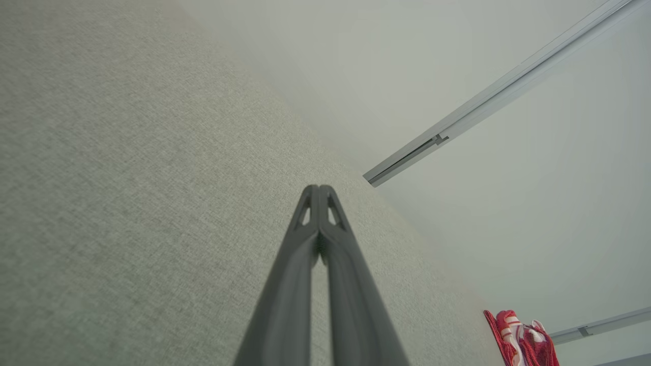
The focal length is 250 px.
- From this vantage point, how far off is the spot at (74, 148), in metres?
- 0.146 m, roughly.
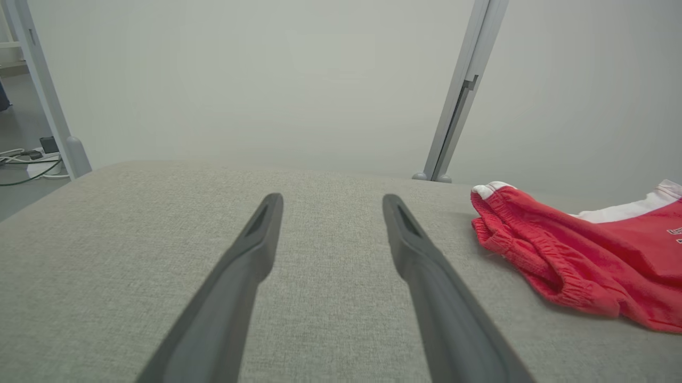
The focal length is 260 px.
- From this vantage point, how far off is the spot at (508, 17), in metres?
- 0.535 m, roughly.
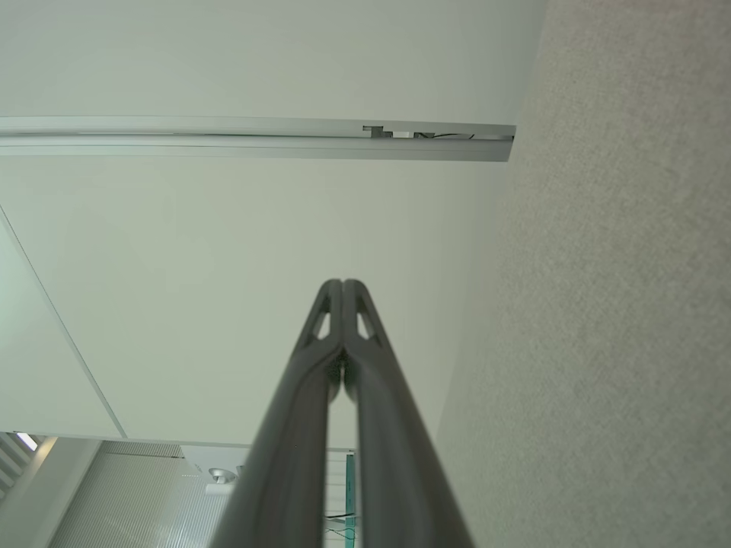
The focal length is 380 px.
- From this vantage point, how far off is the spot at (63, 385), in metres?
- 1.024 m, roughly.
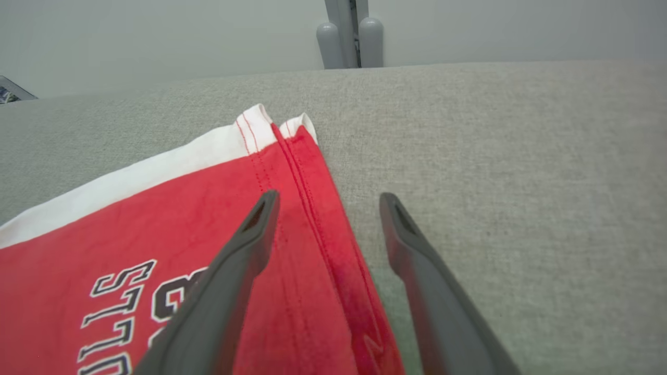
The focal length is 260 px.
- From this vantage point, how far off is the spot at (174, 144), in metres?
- 0.172 m, roughly.
